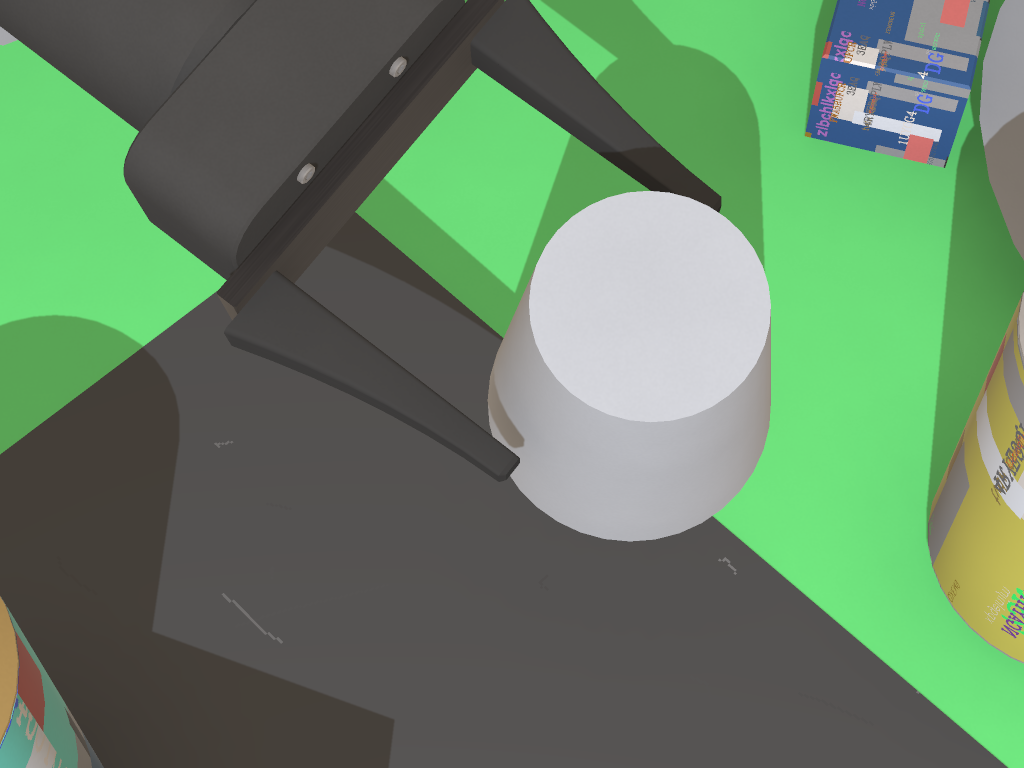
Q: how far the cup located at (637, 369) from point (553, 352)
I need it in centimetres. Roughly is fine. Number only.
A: 2
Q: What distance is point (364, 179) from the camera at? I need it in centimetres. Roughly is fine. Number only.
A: 43
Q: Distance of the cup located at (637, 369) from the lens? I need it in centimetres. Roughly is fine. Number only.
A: 37
